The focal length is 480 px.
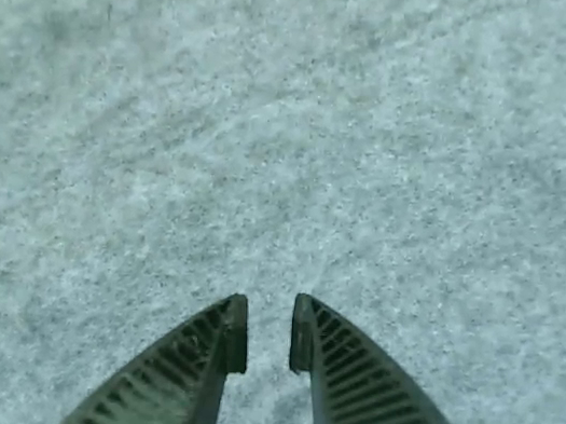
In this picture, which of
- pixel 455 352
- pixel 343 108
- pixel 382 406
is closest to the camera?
pixel 382 406

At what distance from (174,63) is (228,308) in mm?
99

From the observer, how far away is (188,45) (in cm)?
17.7

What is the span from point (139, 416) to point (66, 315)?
87 millimetres

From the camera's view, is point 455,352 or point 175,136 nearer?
point 455,352

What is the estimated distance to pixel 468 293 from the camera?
152 mm

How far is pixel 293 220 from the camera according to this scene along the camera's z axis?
0.526 feet

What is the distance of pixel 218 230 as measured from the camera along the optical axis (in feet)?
0.528

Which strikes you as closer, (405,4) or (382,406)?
(382,406)

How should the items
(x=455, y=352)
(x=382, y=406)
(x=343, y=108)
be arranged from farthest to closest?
(x=343, y=108) > (x=455, y=352) > (x=382, y=406)

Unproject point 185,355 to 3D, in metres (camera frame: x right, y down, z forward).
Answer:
(-0.020, 0.030, 0.100)

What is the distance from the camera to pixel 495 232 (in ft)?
0.513

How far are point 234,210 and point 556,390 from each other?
0.368ft

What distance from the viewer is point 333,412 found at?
87mm

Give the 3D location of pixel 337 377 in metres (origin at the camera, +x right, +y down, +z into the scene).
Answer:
(0.011, 0.033, 0.097)

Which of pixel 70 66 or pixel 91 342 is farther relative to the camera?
pixel 70 66

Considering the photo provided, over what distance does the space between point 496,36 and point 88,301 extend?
0.165 m

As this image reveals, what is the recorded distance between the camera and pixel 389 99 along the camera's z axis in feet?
0.553

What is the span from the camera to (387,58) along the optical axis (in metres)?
0.172

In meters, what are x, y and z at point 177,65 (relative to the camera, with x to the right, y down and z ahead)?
(-0.038, -0.053, 0.175)

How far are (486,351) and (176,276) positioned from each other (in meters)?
0.099

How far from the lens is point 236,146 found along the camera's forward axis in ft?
0.548

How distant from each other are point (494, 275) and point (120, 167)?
128mm
